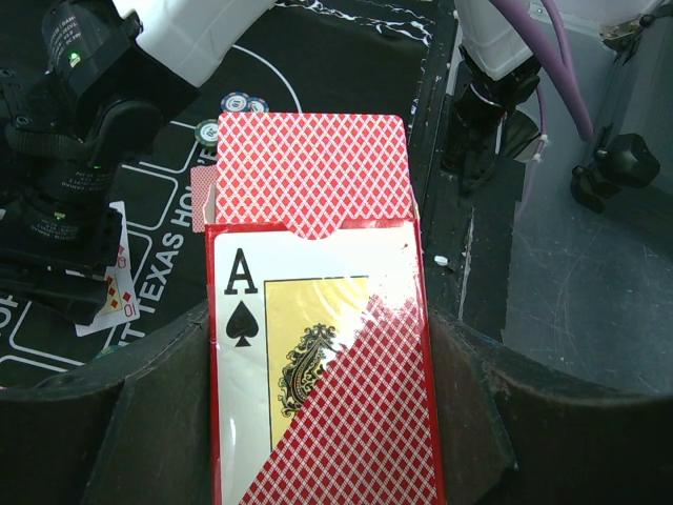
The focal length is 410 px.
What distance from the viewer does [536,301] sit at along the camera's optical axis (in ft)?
1.624

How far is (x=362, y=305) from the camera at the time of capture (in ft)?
0.392

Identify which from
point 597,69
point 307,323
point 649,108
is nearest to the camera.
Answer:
point 307,323

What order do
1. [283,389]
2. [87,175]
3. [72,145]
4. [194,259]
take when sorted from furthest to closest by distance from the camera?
[194,259] → [87,175] → [72,145] → [283,389]

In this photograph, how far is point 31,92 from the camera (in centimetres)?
24.3

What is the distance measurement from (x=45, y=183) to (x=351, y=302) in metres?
0.263

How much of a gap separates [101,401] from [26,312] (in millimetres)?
488

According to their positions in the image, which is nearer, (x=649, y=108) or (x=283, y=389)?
(x=283, y=389)

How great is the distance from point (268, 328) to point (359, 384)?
0.151 feet

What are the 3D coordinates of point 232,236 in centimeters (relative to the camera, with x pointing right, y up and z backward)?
(-2.8, 0.6, -12.2)

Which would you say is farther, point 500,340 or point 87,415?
point 500,340

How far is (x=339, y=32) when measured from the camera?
62.1 centimetres

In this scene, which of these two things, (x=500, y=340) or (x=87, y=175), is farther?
(x=500, y=340)

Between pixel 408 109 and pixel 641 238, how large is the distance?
1.178ft

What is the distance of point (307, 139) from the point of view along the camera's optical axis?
13.6 cm

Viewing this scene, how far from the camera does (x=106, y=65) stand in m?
0.217

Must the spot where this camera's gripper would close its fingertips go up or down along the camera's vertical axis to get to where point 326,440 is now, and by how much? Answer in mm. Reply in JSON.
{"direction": "down", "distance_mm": 32}

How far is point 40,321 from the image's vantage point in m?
0.418

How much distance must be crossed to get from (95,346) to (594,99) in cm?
76.5

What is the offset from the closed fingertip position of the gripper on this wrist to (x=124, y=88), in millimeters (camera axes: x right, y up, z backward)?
(-114, 112, -81)

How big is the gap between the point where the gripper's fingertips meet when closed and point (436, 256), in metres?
0.379

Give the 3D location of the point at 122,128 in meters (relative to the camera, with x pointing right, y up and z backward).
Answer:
(-0.121, 0.074, -0.239)

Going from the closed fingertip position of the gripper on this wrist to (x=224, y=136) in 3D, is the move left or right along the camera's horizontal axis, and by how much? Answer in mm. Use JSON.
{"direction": "left", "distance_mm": 32}

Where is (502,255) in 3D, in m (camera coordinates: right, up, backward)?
(0.216, 0.001, -0.512)

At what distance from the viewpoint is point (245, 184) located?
12.9 centimetres

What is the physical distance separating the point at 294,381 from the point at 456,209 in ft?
1.589

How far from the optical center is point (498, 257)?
0.510 meters
